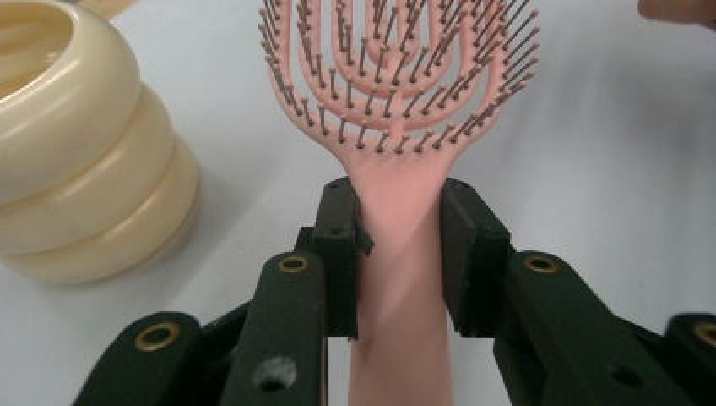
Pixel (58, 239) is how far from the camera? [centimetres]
15.4
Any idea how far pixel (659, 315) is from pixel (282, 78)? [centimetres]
19.8
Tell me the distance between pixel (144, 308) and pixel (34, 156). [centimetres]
8.9
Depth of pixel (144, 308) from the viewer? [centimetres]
18.2
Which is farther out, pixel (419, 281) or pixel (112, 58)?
pixel (112, 58)
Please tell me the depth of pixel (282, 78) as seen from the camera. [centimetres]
9.4
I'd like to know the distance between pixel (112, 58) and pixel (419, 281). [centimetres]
14.8
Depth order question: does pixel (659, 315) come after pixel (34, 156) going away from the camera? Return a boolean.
true
